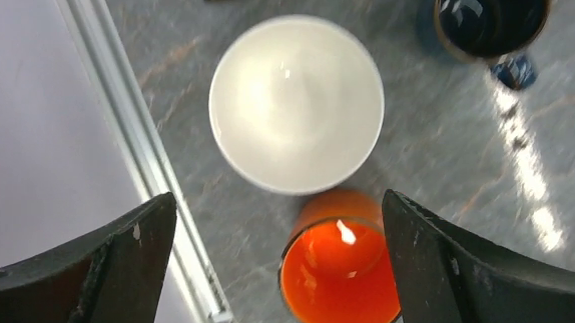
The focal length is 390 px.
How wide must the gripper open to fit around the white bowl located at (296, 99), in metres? about 0.118 m
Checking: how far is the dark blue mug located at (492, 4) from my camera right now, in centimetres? about 27.2 cm
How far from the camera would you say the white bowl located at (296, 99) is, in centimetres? about 31.1 cm
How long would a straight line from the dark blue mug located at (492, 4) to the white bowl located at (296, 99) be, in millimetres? about 154 mm
